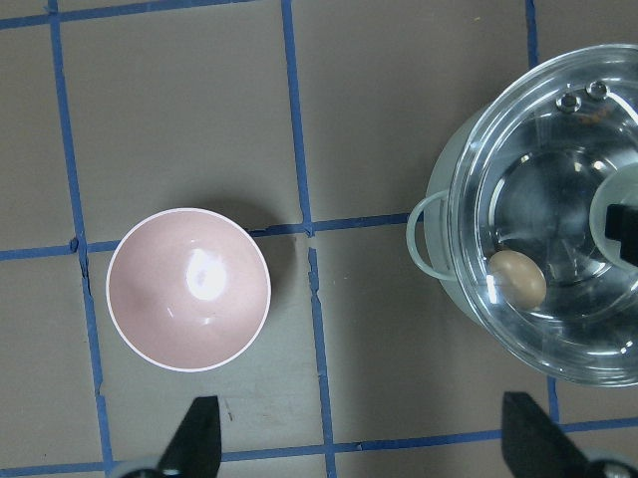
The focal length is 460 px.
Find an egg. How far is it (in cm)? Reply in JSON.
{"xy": [519, 279], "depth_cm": 39.3}
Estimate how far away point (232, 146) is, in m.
0.475
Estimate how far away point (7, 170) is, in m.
0.481
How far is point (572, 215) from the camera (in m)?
0.432
